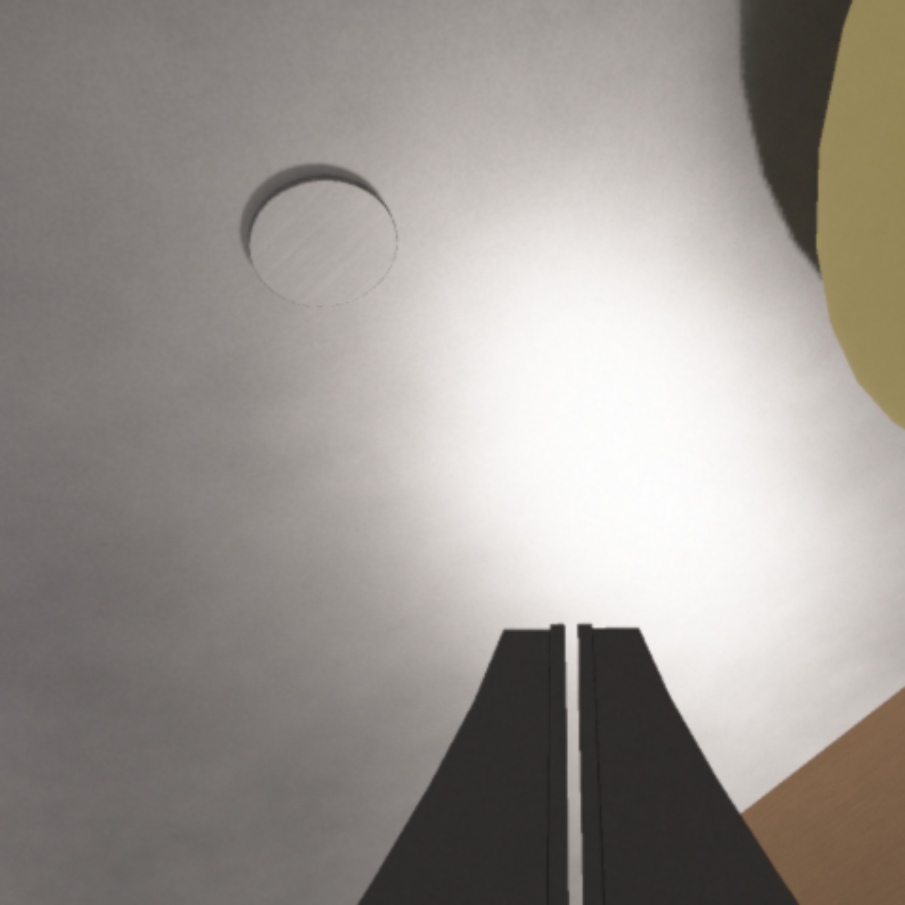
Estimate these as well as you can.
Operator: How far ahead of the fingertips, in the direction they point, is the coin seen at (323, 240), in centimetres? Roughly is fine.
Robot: 10cm.
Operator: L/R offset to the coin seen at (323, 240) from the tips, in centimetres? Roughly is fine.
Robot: Left: 4cm.
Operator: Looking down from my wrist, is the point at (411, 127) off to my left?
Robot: Yes.
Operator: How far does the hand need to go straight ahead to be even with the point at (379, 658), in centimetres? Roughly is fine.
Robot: 13cm.
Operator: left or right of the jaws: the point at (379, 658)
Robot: Left.
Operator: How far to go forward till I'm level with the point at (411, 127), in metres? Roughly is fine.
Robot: 0.10m.
